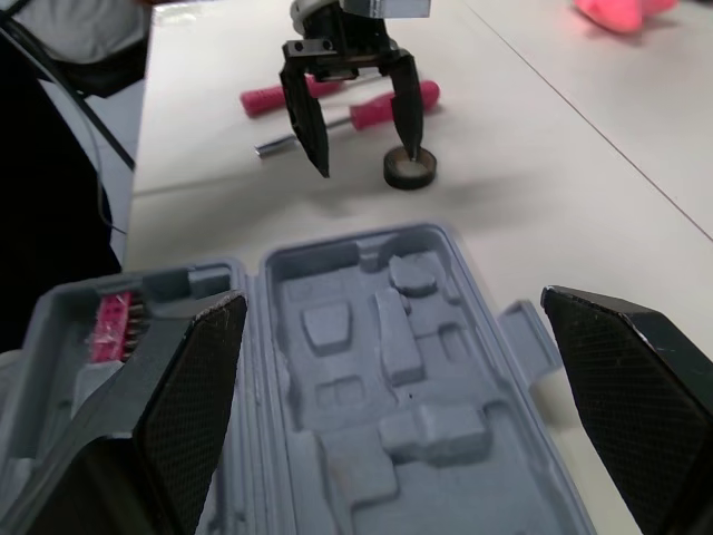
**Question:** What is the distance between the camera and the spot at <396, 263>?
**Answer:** 269 mm

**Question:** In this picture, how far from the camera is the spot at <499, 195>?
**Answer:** 320 mm

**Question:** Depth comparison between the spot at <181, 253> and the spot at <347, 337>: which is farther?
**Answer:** The spot at <181, 253>

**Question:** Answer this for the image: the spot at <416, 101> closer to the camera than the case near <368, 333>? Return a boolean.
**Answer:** False

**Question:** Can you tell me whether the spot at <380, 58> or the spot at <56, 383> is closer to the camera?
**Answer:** The spot at <56, 383>

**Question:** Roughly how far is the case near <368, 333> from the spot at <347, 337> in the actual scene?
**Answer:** 12 mm

